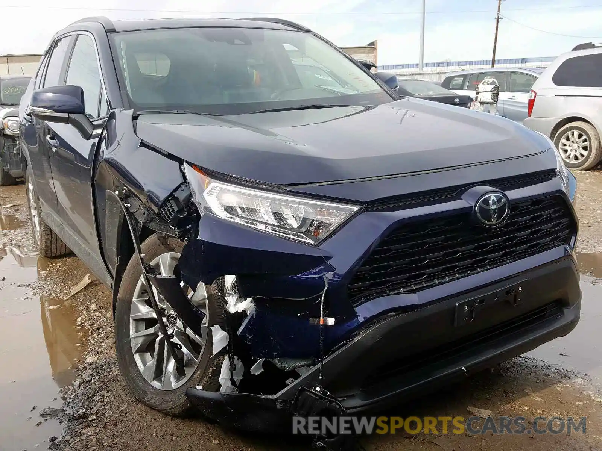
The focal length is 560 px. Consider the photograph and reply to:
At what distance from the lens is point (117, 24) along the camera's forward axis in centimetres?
337

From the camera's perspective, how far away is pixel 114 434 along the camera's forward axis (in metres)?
2.46

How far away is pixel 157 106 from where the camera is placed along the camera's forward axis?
9.14 feet

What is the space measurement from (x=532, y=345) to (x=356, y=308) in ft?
2.99

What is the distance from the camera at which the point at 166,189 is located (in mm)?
2111

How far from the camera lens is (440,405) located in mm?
2561

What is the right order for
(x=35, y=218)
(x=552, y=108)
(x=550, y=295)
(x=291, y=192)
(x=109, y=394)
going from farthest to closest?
1. (x=552, y=108)
2. (x=35, y=218)
3. (x=109, y=394)
4. (x=550, y=295)
5. (x=291, y=192)

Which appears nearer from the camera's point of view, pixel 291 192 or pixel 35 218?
pixel 291 192

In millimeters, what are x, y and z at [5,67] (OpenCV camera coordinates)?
(-15046, -8084, 28641)

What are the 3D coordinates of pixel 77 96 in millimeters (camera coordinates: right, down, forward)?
(-1157, -669, 2910)

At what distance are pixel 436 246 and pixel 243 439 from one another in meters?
1.15

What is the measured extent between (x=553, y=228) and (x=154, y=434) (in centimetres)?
190

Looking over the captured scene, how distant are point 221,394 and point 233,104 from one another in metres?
1.55

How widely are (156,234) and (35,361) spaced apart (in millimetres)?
1564

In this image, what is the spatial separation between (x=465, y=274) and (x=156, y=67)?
78.3 inches

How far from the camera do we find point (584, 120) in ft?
29.1

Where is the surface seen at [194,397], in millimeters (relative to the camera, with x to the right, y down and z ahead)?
(-396, 638, 2084)

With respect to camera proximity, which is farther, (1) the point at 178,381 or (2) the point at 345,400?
(1) the point at 178,381

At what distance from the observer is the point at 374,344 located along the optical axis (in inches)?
72.6

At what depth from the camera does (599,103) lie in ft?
28.2

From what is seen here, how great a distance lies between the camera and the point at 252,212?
1.90 metres

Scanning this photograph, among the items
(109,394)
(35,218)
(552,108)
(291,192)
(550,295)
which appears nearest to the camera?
(291,192)
